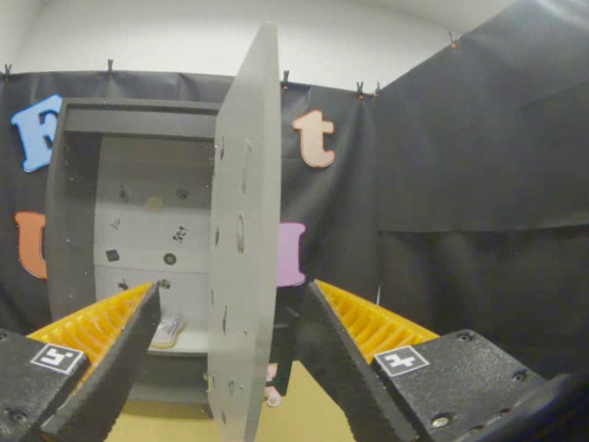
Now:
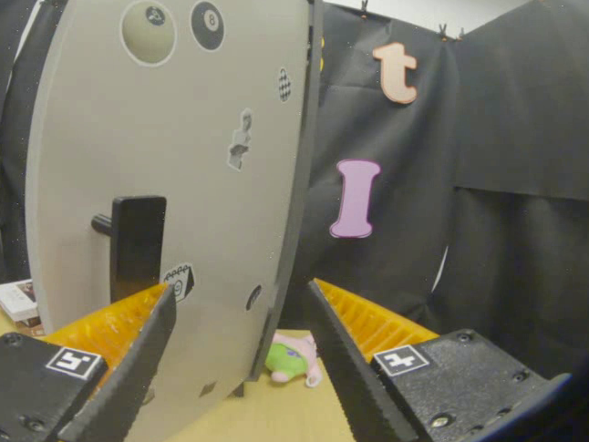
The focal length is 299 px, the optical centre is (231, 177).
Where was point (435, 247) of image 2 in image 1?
[369, 285]
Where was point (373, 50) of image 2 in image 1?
[293, 121]
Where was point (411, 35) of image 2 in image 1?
[329, 99]
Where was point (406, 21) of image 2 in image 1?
[324, 85]
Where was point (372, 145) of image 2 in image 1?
[298, 206]
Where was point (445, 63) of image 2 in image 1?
[362, 120]
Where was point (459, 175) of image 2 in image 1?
[381, 221]
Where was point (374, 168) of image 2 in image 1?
[300, 227]
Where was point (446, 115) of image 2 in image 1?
[364, 170]
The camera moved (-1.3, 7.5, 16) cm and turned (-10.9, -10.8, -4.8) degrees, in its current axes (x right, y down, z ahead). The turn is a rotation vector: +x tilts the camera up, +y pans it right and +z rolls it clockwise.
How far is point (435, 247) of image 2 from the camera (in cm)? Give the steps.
Match in image 1: (369, 285)
Lens distortion: too large to triangulate
Depth by eye ~ 92.9 cm
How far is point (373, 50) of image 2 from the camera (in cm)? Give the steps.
Match in image 1: (293, 121)
Lens distortion: too large to triangulate
Depth by eye ~ 92.8 cm
